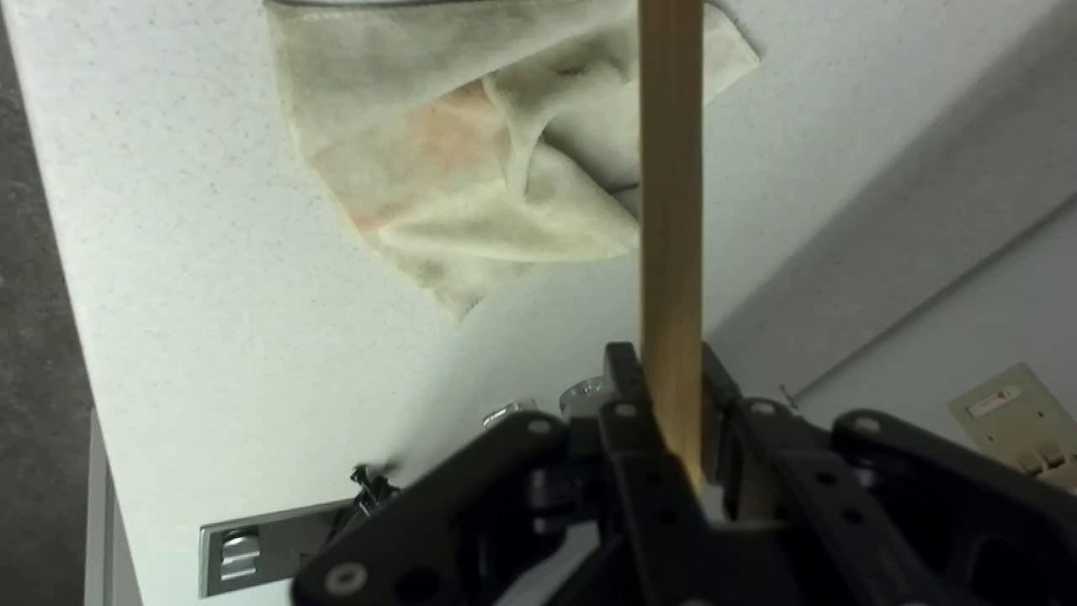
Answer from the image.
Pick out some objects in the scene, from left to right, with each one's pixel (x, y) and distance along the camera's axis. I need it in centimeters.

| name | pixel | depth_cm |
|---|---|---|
| beige cloth | [471, 146] | 36.4 |
| beige wall outlet | [1012, 417] | 50.1 |

